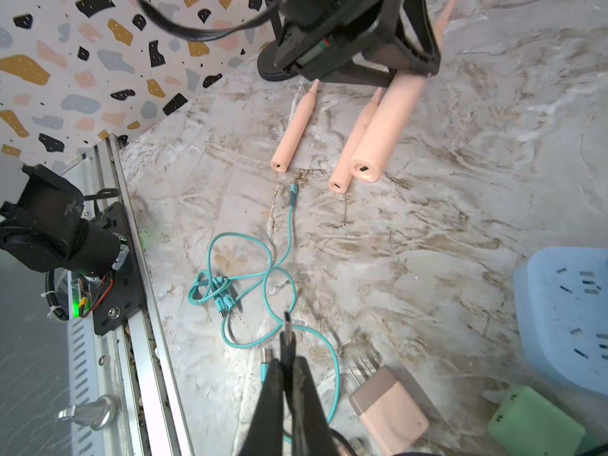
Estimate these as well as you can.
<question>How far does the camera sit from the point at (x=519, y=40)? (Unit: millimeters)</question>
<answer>Close to 366 millimeters.</answer>
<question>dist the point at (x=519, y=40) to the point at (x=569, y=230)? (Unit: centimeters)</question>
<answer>roughly 27.4 centimeters</answer>
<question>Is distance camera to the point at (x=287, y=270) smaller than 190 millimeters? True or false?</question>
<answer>False</answer>
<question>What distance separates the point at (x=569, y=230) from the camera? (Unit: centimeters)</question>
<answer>Maybe 24.7 centimeters.</answer>
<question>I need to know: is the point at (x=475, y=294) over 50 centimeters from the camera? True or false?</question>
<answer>False</answer>
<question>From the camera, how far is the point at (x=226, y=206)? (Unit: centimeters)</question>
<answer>Approximately 35.9 centimeters.</answer>
